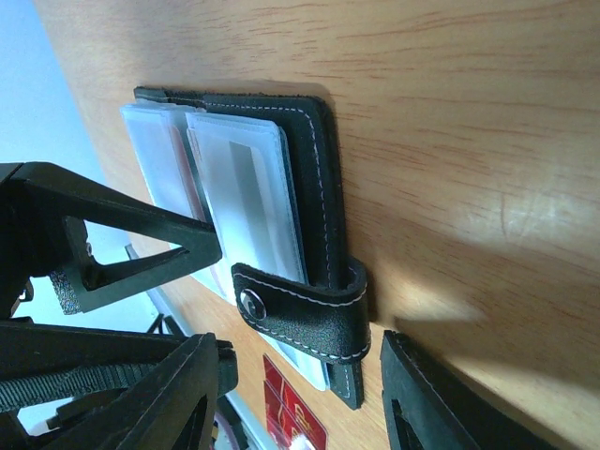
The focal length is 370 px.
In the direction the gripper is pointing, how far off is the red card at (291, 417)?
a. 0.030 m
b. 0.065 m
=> b
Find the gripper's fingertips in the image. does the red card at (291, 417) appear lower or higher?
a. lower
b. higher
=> a
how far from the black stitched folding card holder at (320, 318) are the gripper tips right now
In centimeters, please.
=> 1.4 cm
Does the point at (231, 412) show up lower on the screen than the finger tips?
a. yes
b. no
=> a
